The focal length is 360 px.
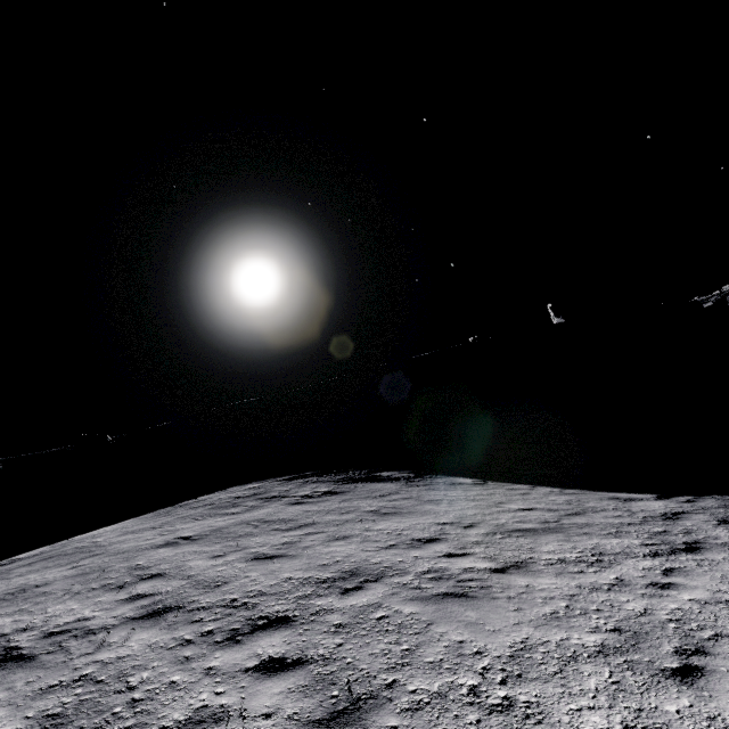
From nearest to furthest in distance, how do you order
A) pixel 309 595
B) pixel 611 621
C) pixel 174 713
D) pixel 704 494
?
pixel 174 713 → pixel 611 621 → pixel 309 595 → pixel 704 494

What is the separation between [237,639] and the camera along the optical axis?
4707 millimetres

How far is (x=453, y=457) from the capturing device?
2061cm

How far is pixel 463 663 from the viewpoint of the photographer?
380 cm

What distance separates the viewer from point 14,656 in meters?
4.96

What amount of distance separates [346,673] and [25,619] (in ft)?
20.8

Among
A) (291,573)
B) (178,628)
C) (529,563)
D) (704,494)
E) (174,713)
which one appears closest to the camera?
(174,713)

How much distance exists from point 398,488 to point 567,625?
34.9ft

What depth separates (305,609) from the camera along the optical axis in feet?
17.5

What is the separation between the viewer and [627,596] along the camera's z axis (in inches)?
194

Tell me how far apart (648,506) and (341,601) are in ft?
28.8

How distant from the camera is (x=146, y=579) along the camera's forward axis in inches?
296

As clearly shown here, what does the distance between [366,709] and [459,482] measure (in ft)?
40.2

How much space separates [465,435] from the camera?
28.7m

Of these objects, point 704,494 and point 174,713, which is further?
point 704,494

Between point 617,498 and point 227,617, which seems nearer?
point 227,617

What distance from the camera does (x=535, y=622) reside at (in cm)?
447

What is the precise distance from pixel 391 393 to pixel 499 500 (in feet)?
200

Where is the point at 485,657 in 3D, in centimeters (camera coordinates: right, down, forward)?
(128, 310, 386)

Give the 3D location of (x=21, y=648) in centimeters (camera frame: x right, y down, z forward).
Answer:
(-488, 404, 518)

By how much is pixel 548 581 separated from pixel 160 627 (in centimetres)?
585

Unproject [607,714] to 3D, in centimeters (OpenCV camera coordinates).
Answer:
(197, 283, 295)

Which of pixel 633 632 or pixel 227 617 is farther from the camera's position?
pixel 227 617
